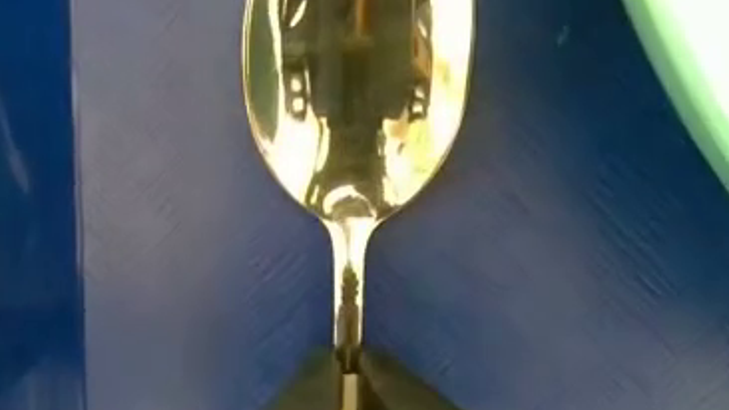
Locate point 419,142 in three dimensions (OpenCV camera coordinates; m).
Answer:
(0.008, -0.009, 0.102)

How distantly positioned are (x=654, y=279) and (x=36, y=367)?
0.322ft

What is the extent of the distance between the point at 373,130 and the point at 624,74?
40 millimetres

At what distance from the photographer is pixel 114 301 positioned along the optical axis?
104 mm

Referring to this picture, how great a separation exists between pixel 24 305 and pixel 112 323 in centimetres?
1.5

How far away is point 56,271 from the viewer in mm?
99

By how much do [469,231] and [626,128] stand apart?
2.9cm

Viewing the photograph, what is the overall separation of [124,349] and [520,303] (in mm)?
66

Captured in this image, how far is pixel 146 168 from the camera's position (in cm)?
10.4

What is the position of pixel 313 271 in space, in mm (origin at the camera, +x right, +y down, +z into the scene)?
(-9, 11, 105)

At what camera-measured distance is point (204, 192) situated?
4.11 inches

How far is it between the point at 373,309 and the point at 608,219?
0.039 m

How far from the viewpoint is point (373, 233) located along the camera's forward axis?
0.346ft

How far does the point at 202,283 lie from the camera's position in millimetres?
104

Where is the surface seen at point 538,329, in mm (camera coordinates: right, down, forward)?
(28, 20, 106)

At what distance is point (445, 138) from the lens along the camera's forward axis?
0.335 ft

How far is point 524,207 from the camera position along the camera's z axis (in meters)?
0.106

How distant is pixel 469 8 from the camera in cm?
10.0
